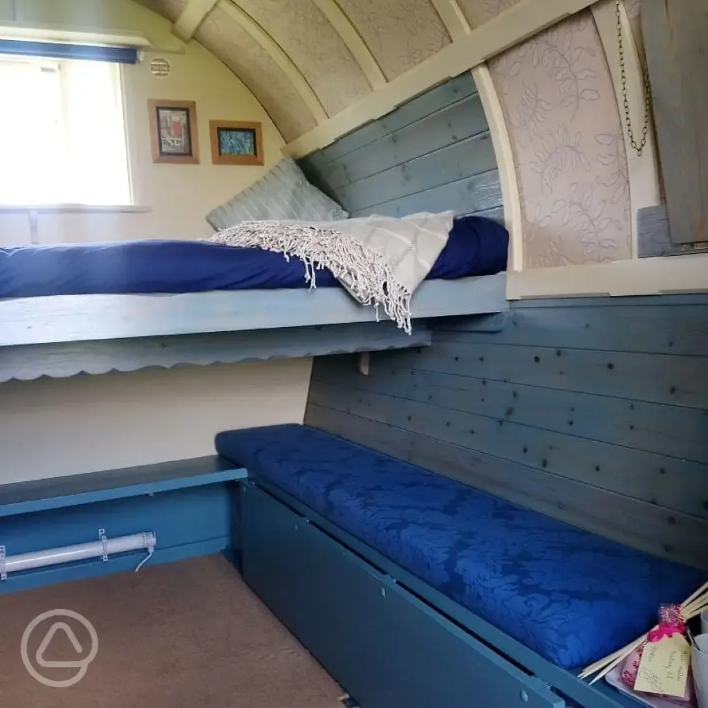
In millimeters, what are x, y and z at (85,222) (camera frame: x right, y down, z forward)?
(-1127, -550, 3021)

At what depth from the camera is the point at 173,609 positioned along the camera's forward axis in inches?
106

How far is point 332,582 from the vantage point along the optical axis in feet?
6.88

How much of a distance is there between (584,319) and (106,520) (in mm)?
2162

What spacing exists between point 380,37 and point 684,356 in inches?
53.3

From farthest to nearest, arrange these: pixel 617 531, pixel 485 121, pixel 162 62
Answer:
pixel 162 62
pixel 485 121
pixel 617 531

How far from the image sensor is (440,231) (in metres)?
2.08

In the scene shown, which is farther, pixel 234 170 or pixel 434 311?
pixel 234 170

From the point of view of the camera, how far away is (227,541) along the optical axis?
327 cm

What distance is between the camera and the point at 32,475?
300 centimetres

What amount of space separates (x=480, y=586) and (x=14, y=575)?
2.18 m

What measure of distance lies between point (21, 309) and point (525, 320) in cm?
137

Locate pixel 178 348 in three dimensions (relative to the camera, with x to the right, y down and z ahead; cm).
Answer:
(-56, -2, 230)

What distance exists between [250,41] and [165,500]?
1941mm

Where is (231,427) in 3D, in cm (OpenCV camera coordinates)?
(-57, 34, 336)

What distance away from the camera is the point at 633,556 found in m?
1.64

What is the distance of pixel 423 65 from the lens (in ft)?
7.08

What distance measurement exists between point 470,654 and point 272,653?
1.05m

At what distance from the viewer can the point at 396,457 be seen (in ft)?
8.80

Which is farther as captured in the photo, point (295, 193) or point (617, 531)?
point (295, 193)

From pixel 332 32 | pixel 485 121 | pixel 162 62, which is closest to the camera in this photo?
pixel 485 121

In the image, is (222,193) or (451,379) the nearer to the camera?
(451,379)

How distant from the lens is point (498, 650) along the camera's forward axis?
1466 mm
